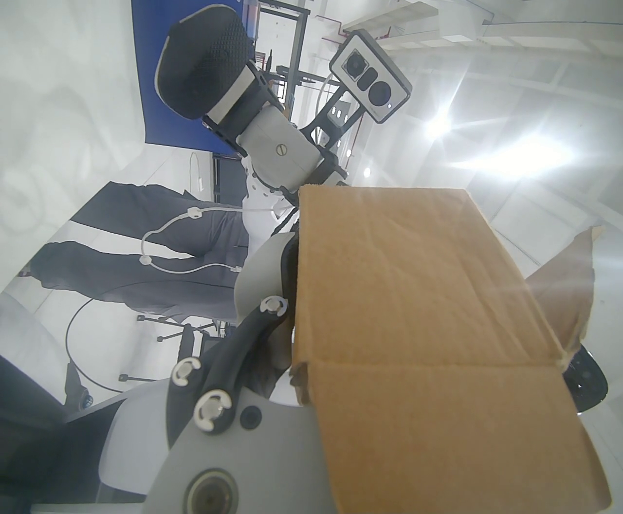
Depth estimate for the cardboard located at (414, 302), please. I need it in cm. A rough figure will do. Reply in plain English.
Along the camera's viewing axis, the cardboard located at (414, 302) is 7 cm out.
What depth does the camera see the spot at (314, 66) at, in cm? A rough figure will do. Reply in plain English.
The spot at (314, 66) is at a depth of 560 cm.
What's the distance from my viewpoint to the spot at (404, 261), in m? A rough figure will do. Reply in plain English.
The spot at (404, 261) is at a depth of 0.08 m.
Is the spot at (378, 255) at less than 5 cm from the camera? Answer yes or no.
no
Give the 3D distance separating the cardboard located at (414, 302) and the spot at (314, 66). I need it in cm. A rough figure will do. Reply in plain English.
The segment joining the cardboard located at (414, 302) and the spot at (314, 66) has a length of 729 cm.
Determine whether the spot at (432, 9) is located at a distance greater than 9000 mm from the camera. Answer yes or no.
no
